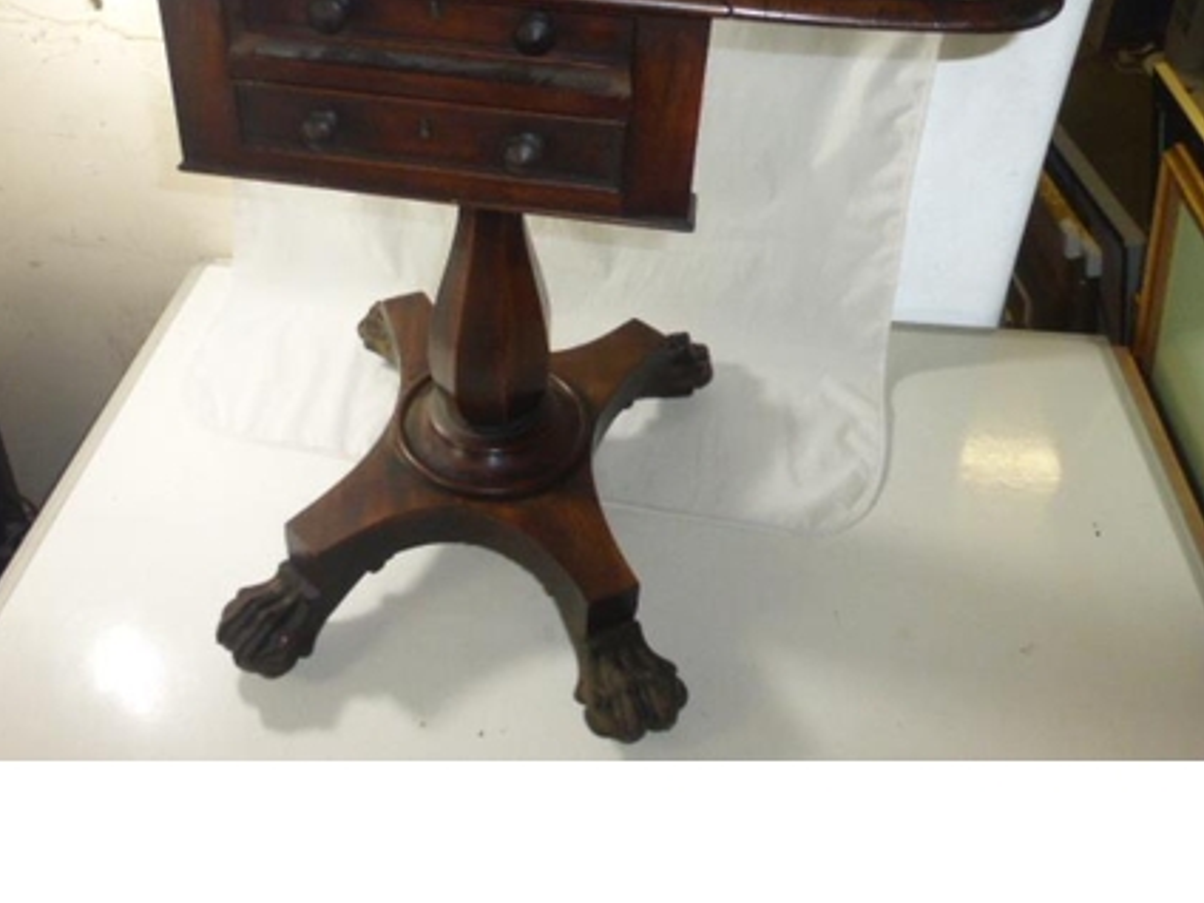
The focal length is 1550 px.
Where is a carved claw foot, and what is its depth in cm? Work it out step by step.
Pixel: (628, 685)
Opposite edges: (600, 631), (654, 731)
Apparent size = √((654 − 600)² + (731 − 631)²) = 114 px
Physical size ≈ 9.5 cm
Distance from the camera = focal length × physical size / apparent size = 1550 × 9.5 / 114 = 129.2 cm
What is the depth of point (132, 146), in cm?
181.1
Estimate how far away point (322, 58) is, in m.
1.088
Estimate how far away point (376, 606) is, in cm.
143.1
